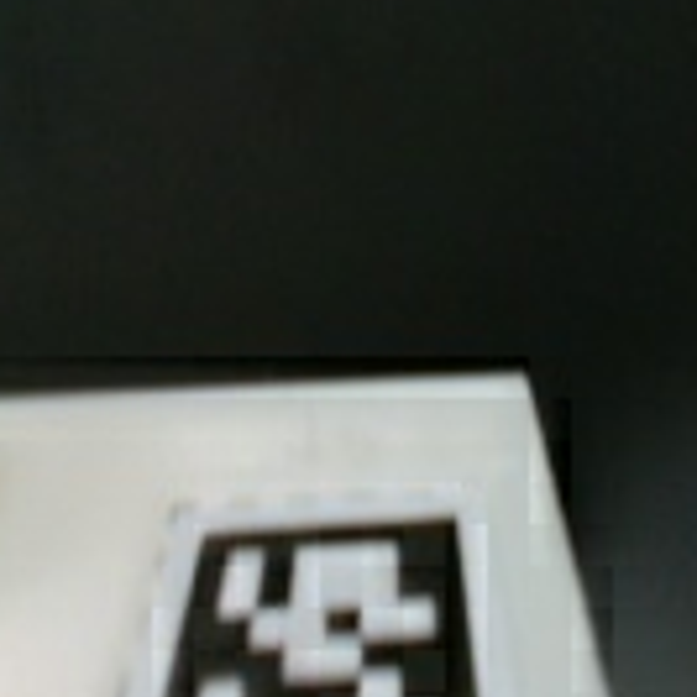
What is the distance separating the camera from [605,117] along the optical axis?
0.290ft

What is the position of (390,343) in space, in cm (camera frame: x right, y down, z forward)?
(0.5, 0.0, 9.3)

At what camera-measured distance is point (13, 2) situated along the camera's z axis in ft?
0.299

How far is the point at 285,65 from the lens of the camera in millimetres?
90

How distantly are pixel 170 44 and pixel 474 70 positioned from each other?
0.033 m

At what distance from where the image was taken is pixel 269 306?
0.093 metres

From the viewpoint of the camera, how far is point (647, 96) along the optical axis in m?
0.088

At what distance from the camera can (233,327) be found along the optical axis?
94 mm

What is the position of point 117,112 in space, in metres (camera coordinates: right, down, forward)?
(-0.025, -0.014, 0.092)

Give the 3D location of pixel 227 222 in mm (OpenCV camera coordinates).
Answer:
(-13, -8, 93)

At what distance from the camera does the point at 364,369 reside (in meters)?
0.094

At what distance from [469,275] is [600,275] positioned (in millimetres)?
15

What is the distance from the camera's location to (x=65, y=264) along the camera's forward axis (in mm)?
94

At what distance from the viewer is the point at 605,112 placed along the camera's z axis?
8.8cm

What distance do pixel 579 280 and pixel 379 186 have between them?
23mm

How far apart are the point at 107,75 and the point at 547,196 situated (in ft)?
0.158

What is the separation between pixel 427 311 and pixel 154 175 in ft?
0.101
